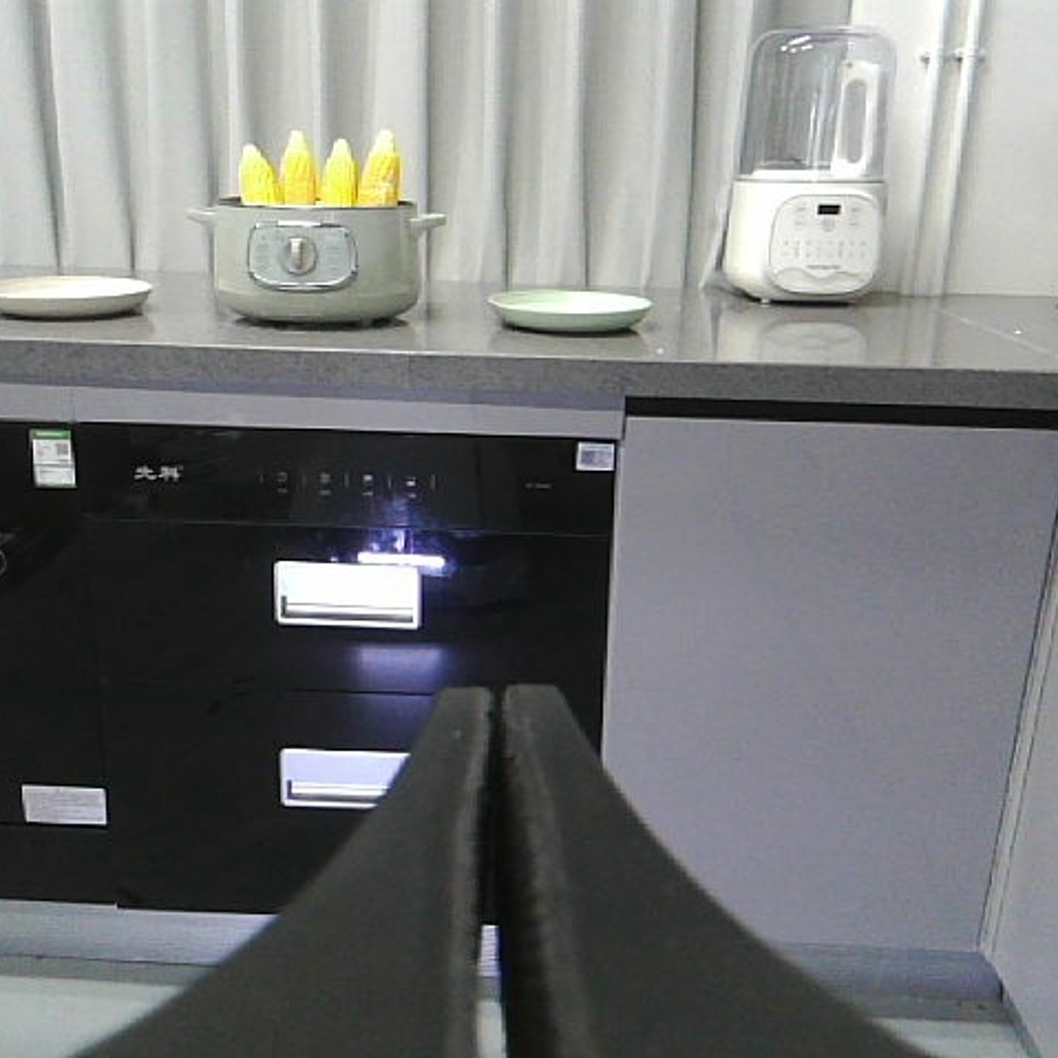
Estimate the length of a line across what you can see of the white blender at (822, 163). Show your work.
Real size ~ 21.3 cm
Endpoints: (740, 157), (883, 169)
Size in the image = sqrt((883 - 740)**2 + (169 - 157)**2) = 144 px
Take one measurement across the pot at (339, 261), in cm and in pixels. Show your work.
Real size ~ 22.8 cm
Endpoints: (216, 258), (419, 263)
Size in the image = sqrt((419 - 216)**2 + (263 - 258)**2) = 203 px
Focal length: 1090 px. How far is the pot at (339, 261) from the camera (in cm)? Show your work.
Distance from the camera = focal length * real size / size in the image = 1090 * 22.8 / 203 = 122.4 cm
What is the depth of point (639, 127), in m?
1.648
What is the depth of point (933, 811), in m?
1.322
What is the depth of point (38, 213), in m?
1.728
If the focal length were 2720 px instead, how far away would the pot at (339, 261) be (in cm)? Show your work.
Distance from the camera = focal length * real size / size in the image = 2720 * 22.8 / 203 = 305.5 cm
